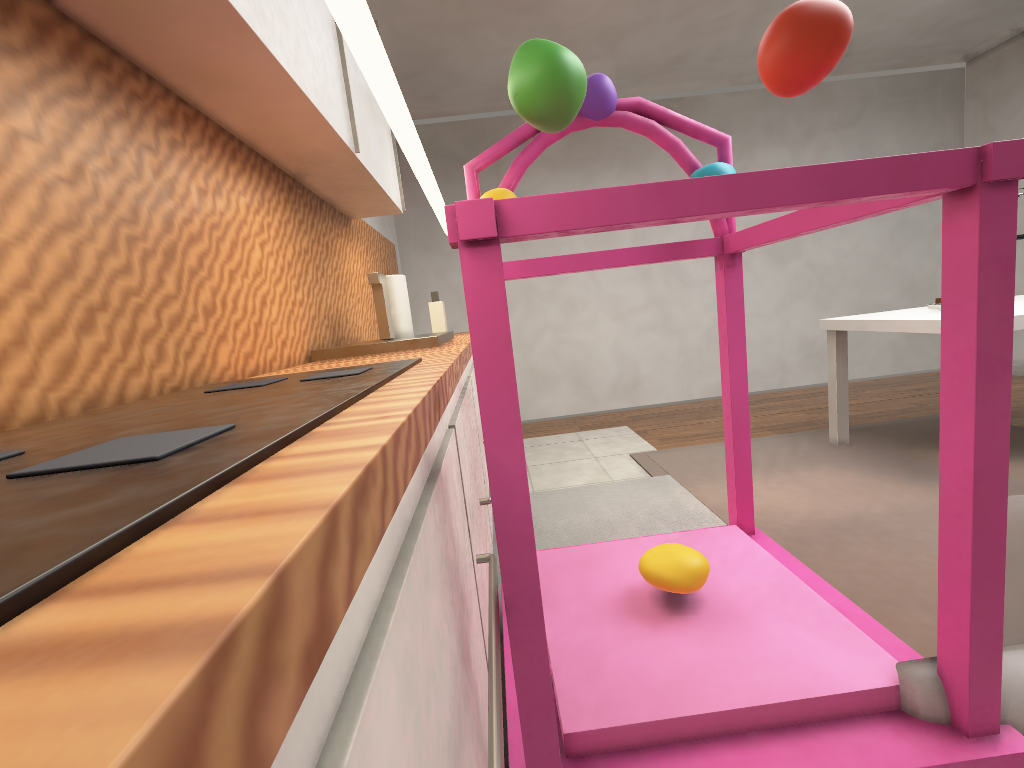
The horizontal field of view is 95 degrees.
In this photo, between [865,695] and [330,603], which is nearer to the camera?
[330,603]

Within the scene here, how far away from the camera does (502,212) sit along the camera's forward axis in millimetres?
626

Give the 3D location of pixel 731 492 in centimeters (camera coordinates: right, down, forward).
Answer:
(69.3, 34.2, 149.0)

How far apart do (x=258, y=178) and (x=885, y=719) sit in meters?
1.91

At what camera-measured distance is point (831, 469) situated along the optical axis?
2406 mm

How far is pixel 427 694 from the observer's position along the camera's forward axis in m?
0.42

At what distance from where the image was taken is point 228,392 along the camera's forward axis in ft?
2.50

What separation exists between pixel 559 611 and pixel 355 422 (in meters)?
0.93

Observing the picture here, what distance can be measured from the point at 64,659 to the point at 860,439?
3.46 m

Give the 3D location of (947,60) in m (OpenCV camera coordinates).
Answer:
(3.722, -2.764, 4.035)

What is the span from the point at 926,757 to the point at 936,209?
5364mm

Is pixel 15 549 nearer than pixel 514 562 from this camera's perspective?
Yes

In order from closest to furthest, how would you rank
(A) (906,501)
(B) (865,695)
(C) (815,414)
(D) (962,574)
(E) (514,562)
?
(E) (514,562) → (D) (962,574) → (B) (865,695) → (A) (906,501) → (C) (815,414)

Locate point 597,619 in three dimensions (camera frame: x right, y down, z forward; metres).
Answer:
(0.199, 0.547, 1.097)

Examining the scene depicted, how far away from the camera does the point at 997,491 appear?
0.71 m

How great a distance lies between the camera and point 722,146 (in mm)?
1322

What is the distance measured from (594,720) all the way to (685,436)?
2763 mm

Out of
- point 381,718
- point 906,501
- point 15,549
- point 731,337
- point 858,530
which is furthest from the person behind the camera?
point 906,501

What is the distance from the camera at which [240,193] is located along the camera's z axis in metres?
1.27

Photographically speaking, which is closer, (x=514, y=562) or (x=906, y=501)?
(x=514, y=562)

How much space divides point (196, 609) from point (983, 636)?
1.09 metres

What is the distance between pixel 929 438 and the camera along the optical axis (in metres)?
2.68

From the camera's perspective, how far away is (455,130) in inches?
160.88
